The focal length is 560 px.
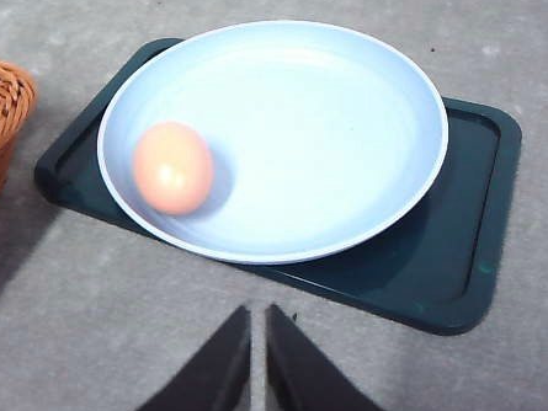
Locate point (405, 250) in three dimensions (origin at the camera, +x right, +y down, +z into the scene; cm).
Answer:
(6.9, 2.3, 29.6)

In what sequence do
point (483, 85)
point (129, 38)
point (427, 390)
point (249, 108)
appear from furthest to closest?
point (129, 38), point (483, 85), point (249, 108), point (427, 390)

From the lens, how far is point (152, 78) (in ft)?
1.168

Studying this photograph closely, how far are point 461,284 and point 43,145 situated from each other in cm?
26.4

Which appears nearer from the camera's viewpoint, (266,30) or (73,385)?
(73,385)

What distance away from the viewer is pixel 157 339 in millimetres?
271

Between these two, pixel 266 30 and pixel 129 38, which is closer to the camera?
pixel 266 30

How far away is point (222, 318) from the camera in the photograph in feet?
0.911

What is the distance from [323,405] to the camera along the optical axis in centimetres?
8.2

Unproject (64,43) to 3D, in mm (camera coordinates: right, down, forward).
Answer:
(-163, -126, 426)

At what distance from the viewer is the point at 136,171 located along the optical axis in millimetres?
287

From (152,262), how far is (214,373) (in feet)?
0.707

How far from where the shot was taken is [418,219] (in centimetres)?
30.9

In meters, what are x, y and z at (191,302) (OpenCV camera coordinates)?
(-0.042, 0.049, 0.283)

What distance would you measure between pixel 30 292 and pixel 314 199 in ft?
0.520

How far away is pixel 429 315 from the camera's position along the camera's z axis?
0.881ft

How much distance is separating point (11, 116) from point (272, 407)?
24.2 centimetres

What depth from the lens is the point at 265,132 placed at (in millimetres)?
346

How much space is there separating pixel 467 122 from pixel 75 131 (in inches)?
9.80

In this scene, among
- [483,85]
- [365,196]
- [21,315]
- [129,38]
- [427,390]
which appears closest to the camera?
[427,390]

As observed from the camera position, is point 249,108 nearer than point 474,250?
No

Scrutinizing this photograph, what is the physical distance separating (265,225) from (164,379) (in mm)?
94

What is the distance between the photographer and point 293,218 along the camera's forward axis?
30.5 centimetres
